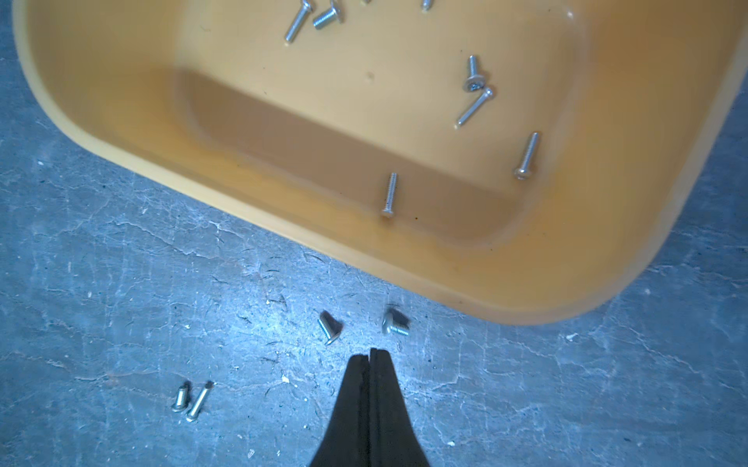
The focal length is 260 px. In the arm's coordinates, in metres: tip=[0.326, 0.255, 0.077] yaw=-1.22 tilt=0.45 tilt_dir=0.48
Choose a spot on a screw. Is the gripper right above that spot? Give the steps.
Screw: at (523, 172)
Where the gripper would land: (376, 312)
Error right in the image ≈ 0.080 m
Error up in the image ≈ 0.078 m
Image right, in the arm's axes = (cos(yaw), sin(yaw)) = (cos(-1.22), sin(-1.22)) = (0.344, -0.939)
Image up, in the arm's axes = (-sin(yaw), cos(yaw)) = (0.939, 0.344)
Move = error right × image right + error up × image up = 0.080 × (0.344, -0.939) + 0.078 × (0.939, 0.344) = (0.101, -0.048) m
Target = tip + move = (0.326, 0.255) + (0.101, -0.048) = (0.427, 0.207) m
Distance to move = √(0.101² + (-0.048)²) = 0.112 m
Lined up (within 0.02 m)? 0.112 ≥ 0.02, so no
